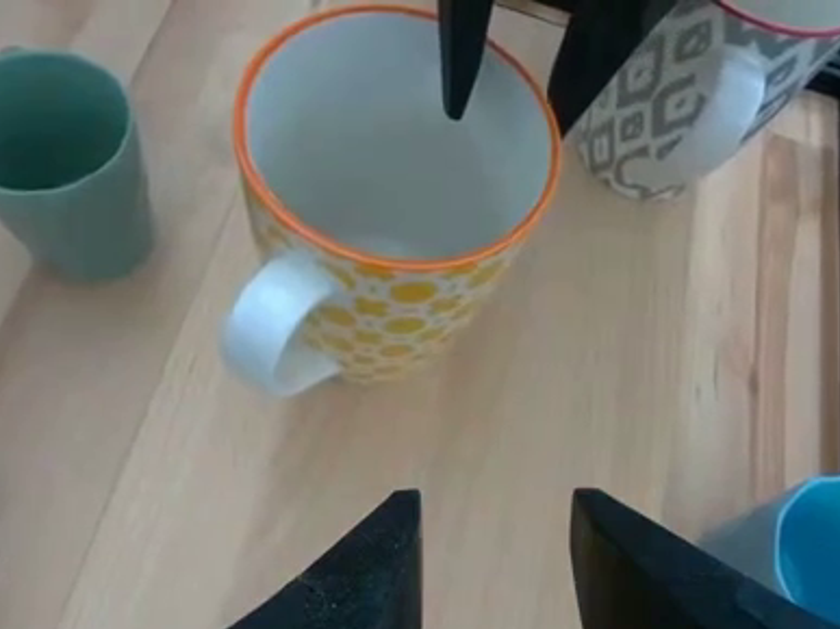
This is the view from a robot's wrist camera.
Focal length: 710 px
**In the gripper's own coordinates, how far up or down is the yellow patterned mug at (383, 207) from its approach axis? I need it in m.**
up by 0.029 m

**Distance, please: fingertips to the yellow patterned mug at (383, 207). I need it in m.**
0.157 m

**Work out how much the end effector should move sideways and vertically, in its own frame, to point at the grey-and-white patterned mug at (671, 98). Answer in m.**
right by 0.077 m, up by 0.066 m

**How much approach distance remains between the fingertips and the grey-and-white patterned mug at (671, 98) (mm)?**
193 mm

